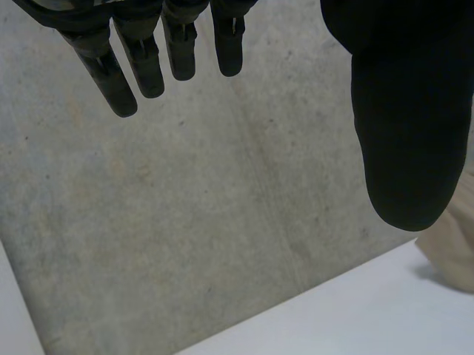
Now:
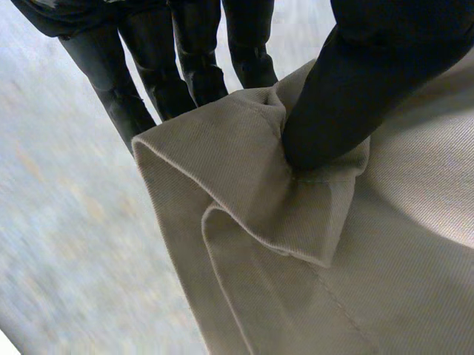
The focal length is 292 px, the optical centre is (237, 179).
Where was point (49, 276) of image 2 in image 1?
[60, 215]
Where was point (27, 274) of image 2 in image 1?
[41, 207]
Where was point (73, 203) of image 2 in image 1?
[101, 157]
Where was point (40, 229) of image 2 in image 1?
[64, 170]
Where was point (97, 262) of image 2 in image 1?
[105, 215]
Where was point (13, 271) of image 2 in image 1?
[30, 200]
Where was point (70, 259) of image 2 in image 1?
[83, 205]
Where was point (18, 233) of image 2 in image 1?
[44, 168]
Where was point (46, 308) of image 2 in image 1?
[48, 242]
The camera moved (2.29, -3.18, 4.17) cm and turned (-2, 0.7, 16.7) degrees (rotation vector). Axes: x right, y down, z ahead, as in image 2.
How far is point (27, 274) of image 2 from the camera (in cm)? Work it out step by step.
In image 1: (41, 207)
Lens distortion: small
With the camera's turn undone = (41, 207) rotated by (2, -0.7, -16.7) degrees = (52, 253)
Parallax in x = 52 − 27 = 25 px
Pixels from centre = 52 − 237 = -185 px
Depth = (focal length × move right − pixels from centre × move ahead) / parallax = (292 × 2.29 − (-185) × 4.17) / 25 = (668.68 − (-771.45)) / 25 = 1440.13 / 25 = 57.6 cm
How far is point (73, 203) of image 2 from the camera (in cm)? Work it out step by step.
In image 1: (101, 157)
Lens distortion: small
With the camera's turn undone = (101, 157) rotated by (2, -0.7, -16.7) degrees = (94, 188)
Parallax in x = 94 − 73 = 21 px
Pixels from centre = 94 − 237 = -143 px
Depth = (focal length × move right − pixels from centre × move ahead) / parallax = (292 × 2.29 − (-143) × 4.17) / 21 = (668.68 − (-596.31)) / 21 = 1264.99 / 21 = 60.2 cm
